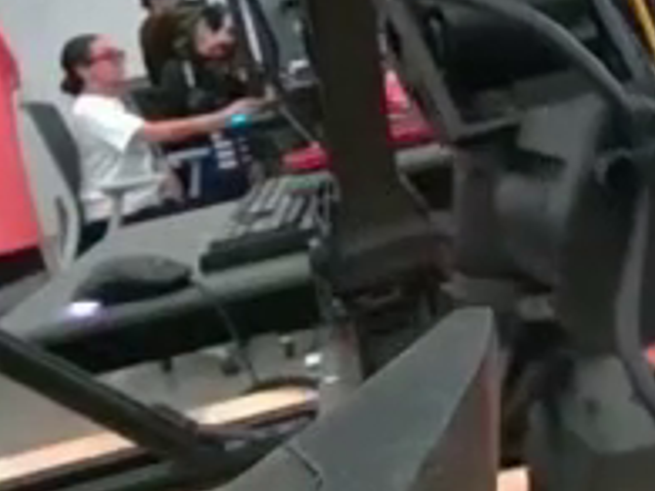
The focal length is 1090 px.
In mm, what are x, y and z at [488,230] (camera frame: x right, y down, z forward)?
(55, -5, 369)

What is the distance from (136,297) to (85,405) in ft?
0.95

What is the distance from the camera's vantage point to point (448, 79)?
386 mm

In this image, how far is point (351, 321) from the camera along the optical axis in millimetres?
714

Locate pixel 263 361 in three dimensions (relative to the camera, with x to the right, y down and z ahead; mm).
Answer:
(-51, 102, 1023)

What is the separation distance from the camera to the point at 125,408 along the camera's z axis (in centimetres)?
78.7

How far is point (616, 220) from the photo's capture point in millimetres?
324

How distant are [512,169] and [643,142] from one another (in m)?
0.05

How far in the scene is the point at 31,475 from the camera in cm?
82.2

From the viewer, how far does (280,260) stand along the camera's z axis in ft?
3.46

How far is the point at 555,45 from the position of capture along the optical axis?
14.57 inches

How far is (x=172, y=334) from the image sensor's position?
3.390 feet

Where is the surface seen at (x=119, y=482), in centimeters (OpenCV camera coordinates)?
(-13.1, 15.6, 78.3)

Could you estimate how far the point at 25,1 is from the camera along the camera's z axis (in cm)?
518.8
